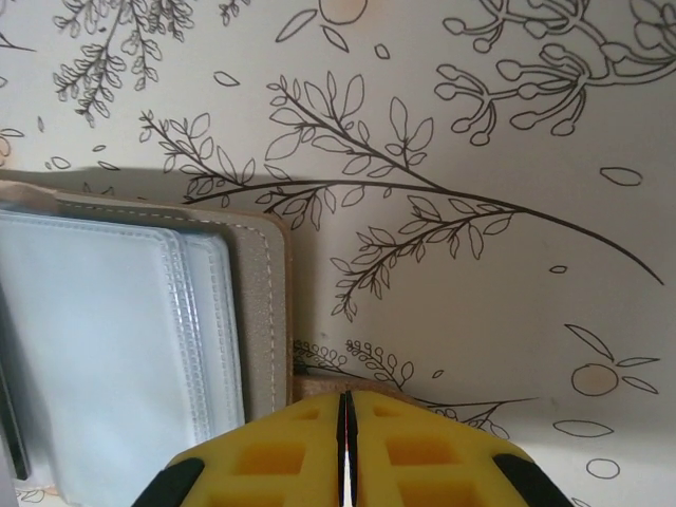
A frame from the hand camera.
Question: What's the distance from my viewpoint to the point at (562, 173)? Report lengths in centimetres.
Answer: 7.4

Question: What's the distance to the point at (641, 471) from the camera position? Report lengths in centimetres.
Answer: 8.8

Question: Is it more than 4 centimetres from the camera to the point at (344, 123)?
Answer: yep

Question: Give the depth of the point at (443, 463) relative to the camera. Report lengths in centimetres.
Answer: 7.1

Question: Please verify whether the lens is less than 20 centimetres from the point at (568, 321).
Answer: yep

